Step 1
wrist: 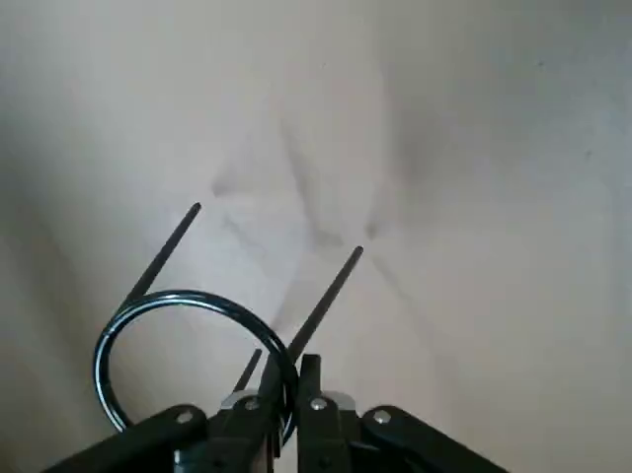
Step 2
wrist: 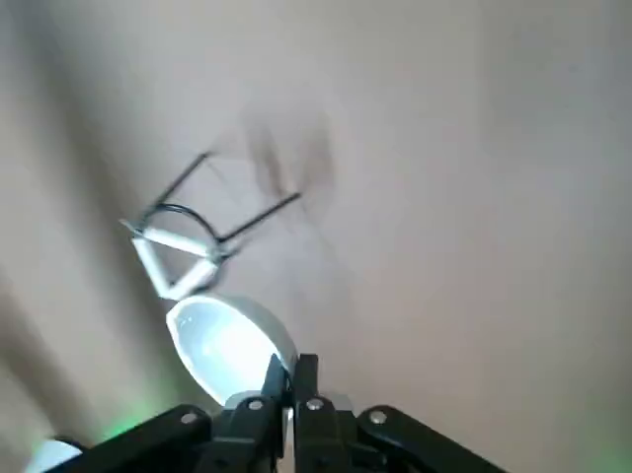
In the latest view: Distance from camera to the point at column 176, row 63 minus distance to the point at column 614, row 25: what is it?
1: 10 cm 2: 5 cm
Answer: 1
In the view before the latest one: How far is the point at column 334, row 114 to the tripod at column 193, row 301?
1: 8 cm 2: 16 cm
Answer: 2
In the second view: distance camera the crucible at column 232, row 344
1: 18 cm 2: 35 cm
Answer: 1
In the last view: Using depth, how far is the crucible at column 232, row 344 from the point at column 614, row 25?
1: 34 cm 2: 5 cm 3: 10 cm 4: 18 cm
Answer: 1
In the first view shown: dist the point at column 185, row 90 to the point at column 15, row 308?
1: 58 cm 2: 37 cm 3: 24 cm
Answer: 3
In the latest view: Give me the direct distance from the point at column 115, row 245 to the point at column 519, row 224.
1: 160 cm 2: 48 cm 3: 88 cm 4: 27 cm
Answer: 2
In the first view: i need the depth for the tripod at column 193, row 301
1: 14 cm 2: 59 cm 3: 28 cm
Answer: 1
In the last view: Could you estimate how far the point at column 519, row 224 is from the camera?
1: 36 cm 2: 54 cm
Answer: 1
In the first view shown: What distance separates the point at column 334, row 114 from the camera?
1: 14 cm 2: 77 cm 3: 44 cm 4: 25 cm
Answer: 4
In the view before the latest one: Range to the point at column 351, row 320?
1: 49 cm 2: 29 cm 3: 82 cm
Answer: 2
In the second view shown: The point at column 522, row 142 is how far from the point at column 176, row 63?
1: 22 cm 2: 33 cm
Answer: 2
